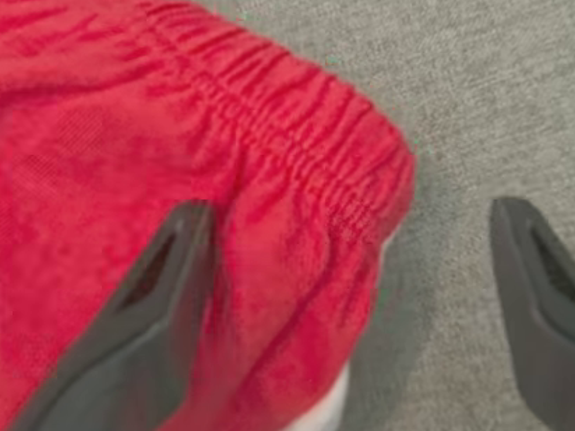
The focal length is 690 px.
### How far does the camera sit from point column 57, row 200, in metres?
It's about 0.127 metres away.

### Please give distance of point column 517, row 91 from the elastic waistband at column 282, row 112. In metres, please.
approx 0.049 metres

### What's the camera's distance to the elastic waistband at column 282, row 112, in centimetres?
It's about 12.5 centimetres away.

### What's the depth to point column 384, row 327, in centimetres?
Around 13.4 centimetres.

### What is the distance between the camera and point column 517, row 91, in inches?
I'd estimate 5.4 inches.

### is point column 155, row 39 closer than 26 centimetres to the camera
yes

